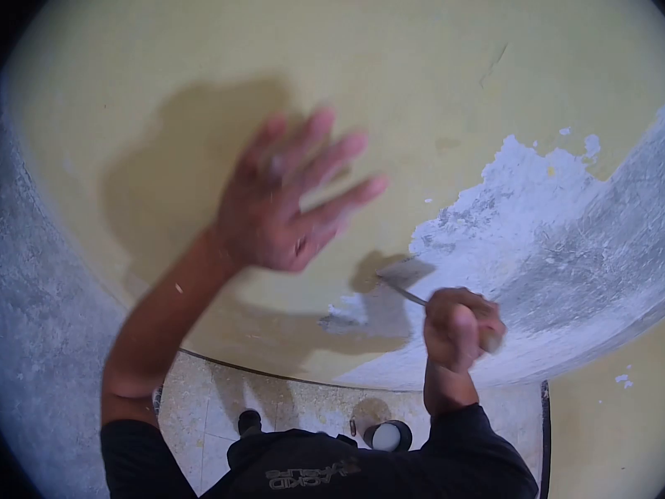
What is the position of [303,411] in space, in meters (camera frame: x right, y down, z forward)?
(-0.174, 0.897, 1.209)

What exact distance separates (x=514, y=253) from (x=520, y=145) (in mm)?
160

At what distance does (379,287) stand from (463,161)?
0.714 ft

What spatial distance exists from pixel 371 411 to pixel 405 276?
52.61 inches

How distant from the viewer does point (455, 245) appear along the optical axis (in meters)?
0.268

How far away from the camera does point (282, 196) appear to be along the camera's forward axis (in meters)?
0.172

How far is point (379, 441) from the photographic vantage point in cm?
100.7

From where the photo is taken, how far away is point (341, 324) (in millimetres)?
489

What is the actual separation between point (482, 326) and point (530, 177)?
144mm

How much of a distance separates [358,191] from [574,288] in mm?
462

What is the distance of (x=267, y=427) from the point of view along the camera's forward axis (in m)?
1.122

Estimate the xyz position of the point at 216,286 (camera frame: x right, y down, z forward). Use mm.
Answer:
(-113, 35, 227)

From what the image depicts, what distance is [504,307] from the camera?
377mm

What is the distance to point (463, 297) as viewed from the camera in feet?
0.670

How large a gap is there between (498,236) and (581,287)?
302 mm

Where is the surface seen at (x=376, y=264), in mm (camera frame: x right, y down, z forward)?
(55, 19, 314)

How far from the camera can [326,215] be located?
0.175m

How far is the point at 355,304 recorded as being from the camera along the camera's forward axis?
41.3cm
